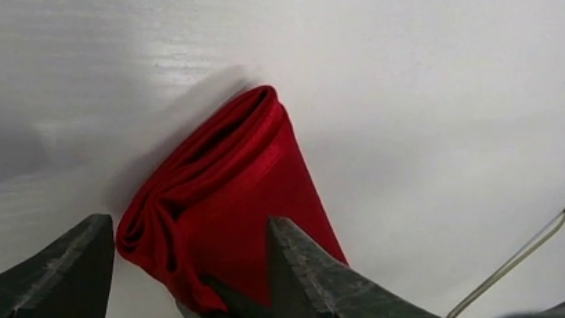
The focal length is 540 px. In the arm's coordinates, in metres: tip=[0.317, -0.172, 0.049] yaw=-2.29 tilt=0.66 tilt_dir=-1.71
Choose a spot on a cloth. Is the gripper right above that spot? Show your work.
Cloth: pixel (195, 223)
Spot straight below the gripper: (125, 162)
Error right in the image ≈ 0.016 m
Error up in the image ≈ -0.021 m
Image right, in the arm's axes = (cos(yaw), sin(yaw)) = (cos(-2.29), sin(-2.29)) = (-0.659, -0.752)
Image up, in the arm's axes = (-sin(yaw), cos(yaw)) = (0.752, -0.659)
Move = error right * image right + error up * image up = 0.016 * (-0.659, -0.752) + (-0.021) * (0.752, -0.659) = (-0.026, 0.002) m
New position = tip + move = (0.317, -0.172) + (-0.026, 0.002) = (0.291, -0.170) m
Length of the move = sqrt((-0.026)^2 + 0.002^2) = 0.026 m
Lined up (within 0.02 m)? 0.026 >= 0.02, so no
